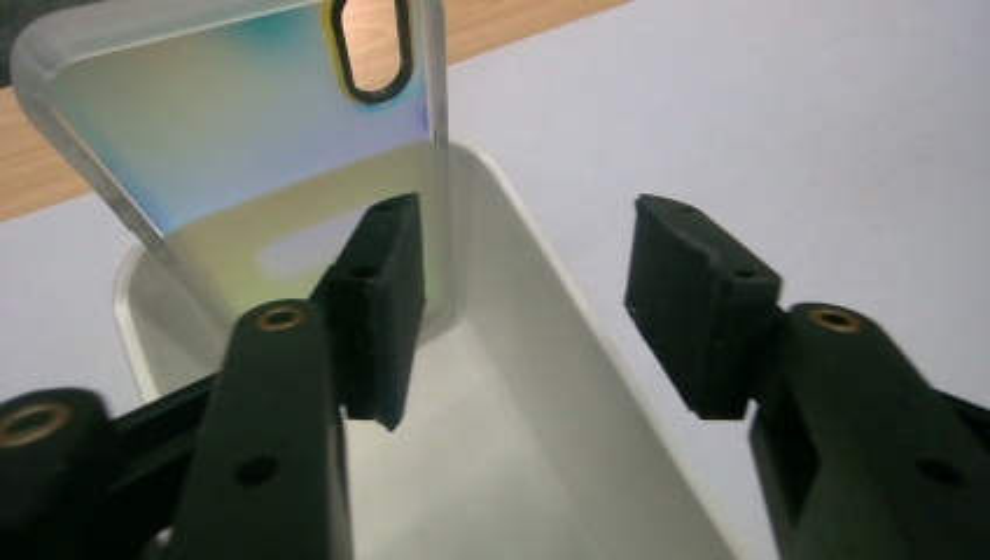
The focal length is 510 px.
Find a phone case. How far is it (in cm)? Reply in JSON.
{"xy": [190, 99], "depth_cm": 9.8}
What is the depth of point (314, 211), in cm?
13.8
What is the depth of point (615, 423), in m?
0.13
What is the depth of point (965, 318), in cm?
25.2
